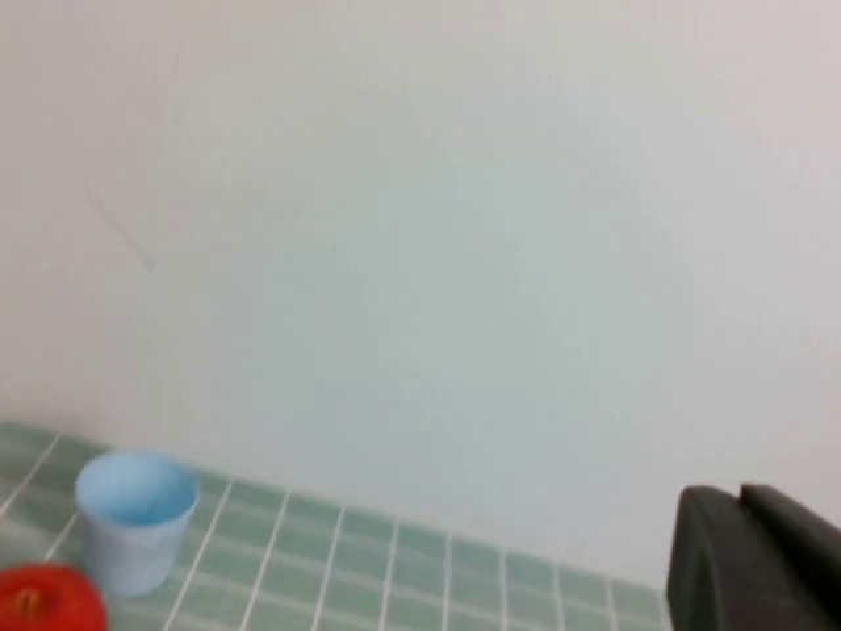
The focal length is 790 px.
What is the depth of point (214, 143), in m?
0.551
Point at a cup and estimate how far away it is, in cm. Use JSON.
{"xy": [136, 496], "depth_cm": 58.0}
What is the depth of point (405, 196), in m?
0.556
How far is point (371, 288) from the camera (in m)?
0.591
